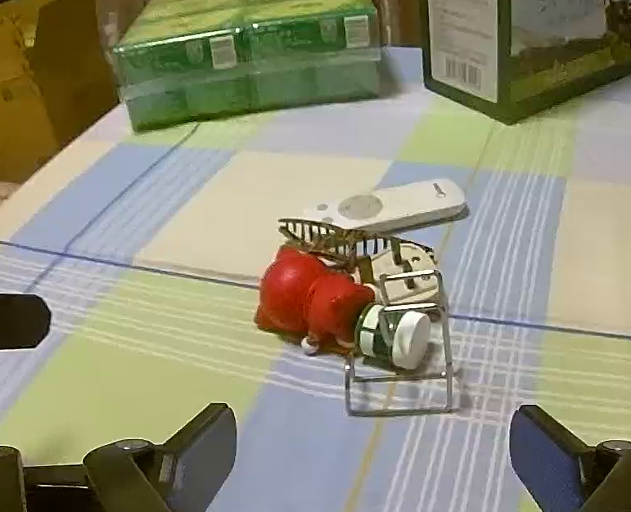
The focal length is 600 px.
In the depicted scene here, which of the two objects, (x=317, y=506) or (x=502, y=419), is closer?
(x=317, y=506)

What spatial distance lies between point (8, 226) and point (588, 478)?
1.776ft

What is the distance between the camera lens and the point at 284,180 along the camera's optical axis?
1.670 feet

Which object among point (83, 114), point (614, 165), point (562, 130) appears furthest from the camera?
point (83, 114)

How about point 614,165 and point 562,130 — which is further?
point 562,130

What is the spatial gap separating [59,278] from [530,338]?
338mm

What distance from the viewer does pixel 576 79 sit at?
56.4 centimetres

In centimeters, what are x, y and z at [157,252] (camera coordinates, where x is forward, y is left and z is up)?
(45.0, 11.9, 0.3)

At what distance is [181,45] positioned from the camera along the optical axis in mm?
567

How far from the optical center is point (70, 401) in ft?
1.113

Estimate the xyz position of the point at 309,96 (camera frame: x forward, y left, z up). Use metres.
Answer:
(0.609, 0.007, 0.161)

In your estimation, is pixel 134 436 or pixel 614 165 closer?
pixel 134 436

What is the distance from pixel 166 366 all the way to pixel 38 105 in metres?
0.986

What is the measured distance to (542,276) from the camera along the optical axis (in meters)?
0.372

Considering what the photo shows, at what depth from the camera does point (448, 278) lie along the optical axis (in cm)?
38.5

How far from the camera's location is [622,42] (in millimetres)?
577

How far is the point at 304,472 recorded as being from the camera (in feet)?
0.930

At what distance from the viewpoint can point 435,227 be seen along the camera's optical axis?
428 mm

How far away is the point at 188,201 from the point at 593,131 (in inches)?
14.51

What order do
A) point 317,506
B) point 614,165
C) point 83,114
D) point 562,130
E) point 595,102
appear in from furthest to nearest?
1. point 83,114
2. point 595,102
3. point 562,130
4. point 614,165
5. point 317,506

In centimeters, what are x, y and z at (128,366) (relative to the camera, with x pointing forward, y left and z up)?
(35.7, 11.4, -6.6)

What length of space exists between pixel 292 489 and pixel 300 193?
26.4cm

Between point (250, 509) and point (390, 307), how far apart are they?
0.130 metres
